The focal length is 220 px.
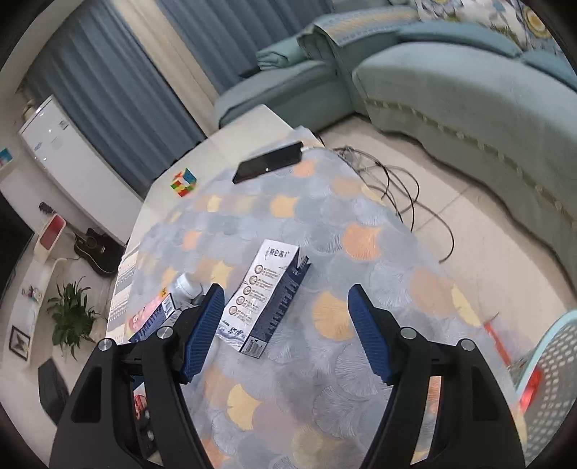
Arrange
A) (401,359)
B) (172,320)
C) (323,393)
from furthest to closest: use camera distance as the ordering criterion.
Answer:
(172,320), (323,393), (401,359)

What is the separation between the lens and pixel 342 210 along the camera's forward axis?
0.291m

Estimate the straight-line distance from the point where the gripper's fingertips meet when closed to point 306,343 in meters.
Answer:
0.109

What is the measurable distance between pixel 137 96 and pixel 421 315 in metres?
2.334

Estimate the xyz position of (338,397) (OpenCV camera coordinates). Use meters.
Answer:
(0.045, 0.148, 0.158)

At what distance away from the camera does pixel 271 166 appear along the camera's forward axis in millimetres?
439

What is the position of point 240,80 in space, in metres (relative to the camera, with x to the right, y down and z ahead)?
(-0.439, -1.415, 1.666)

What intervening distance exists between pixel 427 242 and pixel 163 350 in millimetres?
708

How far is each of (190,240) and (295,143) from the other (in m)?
0.300

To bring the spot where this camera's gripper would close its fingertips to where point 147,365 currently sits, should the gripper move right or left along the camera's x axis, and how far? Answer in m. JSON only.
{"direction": "left", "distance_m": 0.050}

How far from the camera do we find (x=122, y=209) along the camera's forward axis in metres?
1.608

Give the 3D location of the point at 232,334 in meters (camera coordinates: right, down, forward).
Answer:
(-0.058, 0.104, 0.210)

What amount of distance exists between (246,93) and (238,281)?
114.8 centimetres

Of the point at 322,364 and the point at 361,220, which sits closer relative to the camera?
the point at 322,364

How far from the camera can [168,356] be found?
64 millimetres

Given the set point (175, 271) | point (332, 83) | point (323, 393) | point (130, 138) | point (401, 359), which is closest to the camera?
point (401, 359)

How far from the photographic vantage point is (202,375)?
22.9 centimetres

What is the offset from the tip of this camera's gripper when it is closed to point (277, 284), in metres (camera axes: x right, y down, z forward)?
(-0.011, 0.014, 0.094)

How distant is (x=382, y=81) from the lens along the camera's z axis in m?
0.701

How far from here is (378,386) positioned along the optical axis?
5.84 inches

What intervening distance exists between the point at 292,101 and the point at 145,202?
880 millimetres

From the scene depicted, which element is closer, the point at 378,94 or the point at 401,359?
the point at 401,359

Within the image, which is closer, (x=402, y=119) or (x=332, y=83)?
(x=402, y=119)

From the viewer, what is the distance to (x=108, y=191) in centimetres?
146.1

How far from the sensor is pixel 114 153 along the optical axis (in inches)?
62.46

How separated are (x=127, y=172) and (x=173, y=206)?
5.916 feet

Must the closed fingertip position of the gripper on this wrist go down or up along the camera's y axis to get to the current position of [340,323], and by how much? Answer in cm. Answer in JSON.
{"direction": "down", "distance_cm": 5.2}
